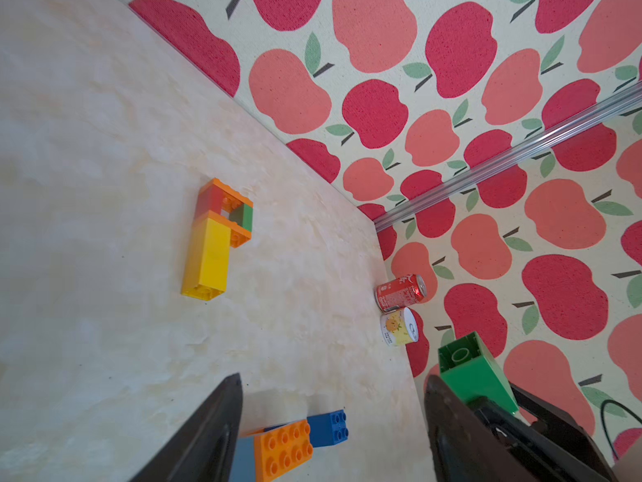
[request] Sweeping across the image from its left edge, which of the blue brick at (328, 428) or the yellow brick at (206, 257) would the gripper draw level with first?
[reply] the yellow brick
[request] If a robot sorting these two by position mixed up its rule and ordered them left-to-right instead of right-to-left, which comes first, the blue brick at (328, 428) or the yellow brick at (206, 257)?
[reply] the yellow brick
